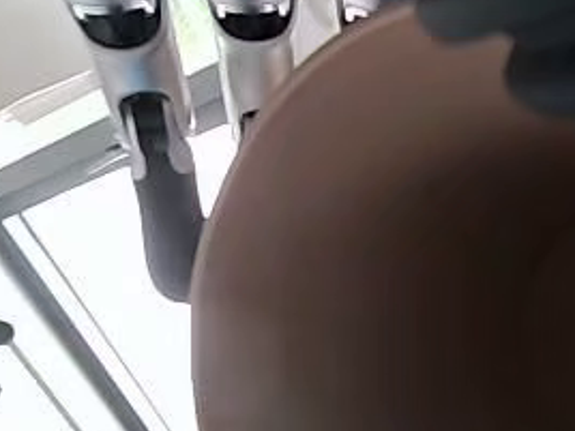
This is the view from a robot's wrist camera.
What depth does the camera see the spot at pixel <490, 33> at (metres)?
0.060 m
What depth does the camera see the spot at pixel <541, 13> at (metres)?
0.053 m
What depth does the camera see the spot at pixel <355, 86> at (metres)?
0.105 m
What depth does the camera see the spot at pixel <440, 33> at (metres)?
0.065 m
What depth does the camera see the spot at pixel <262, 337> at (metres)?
0.121 m
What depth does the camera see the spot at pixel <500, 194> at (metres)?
0.131 m
